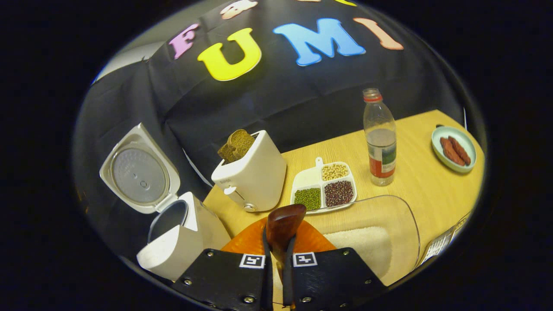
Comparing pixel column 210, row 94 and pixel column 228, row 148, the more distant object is pixel column 210, row 94.
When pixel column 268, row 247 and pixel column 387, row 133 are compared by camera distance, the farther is pixel column 387, row 133.
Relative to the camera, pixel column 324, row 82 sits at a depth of 18.5 inches.
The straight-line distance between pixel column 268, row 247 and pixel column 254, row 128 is 24.5 inches.
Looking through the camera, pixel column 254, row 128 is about 25.5 inches away.
